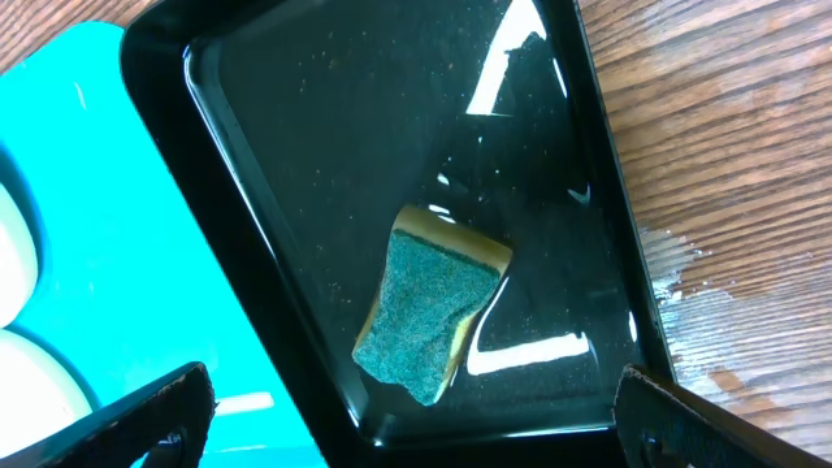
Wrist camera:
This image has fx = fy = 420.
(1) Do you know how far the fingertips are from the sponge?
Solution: 4.2 inches
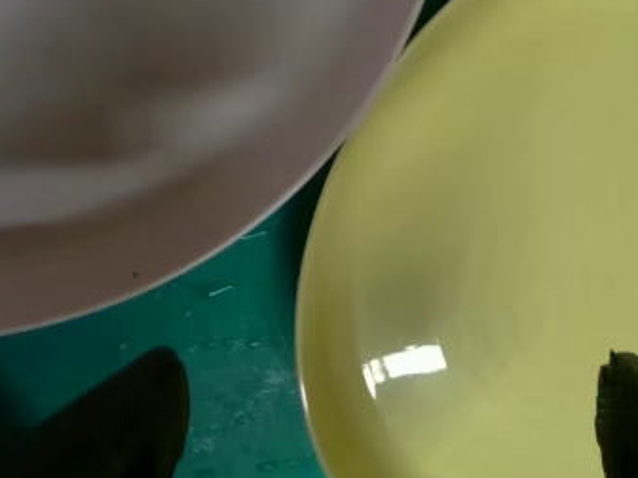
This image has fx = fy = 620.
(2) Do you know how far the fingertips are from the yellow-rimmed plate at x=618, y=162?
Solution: 3.6 inches
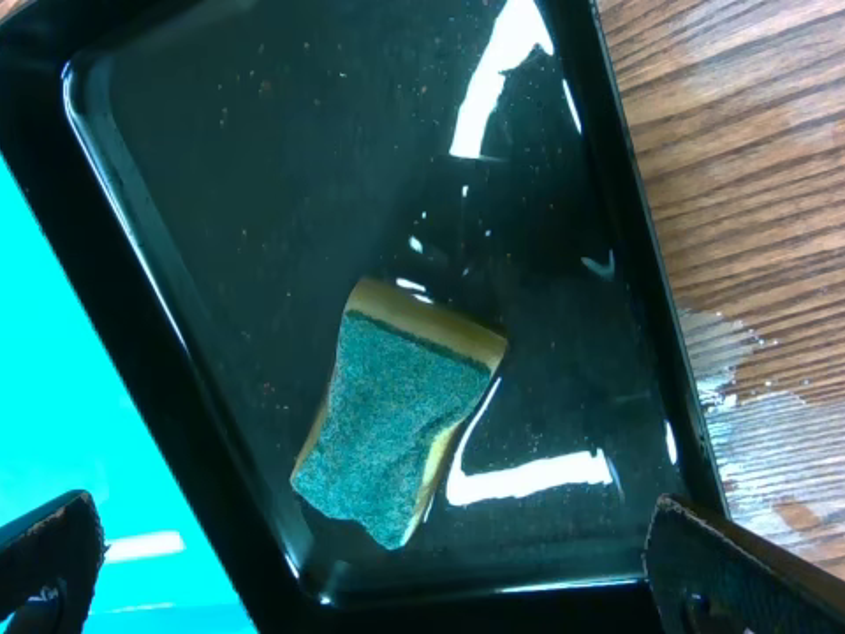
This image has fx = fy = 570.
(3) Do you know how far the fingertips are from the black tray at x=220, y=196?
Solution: 6.2 inches
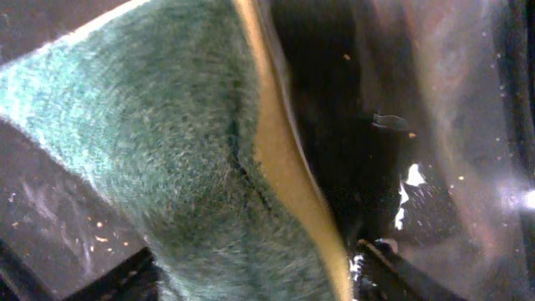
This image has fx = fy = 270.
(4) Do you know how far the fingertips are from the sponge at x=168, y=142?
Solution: 1.9 inches
